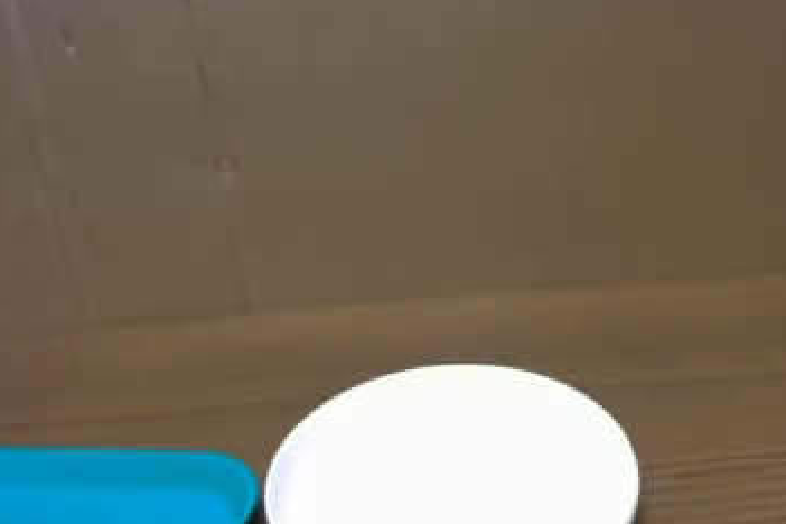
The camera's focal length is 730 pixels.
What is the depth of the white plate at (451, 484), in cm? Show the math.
Real span: about 18.1 cm
Opposite edges: (267, 492), (637, 492)
Span in pixels = 637 - 267 = 370 px
Distance = focal length * real span / span in pixels = 730 * 18.1 / 370 = 35.7 cm
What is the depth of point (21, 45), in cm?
55.7
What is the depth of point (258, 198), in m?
0.61
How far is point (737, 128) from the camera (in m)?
0.58
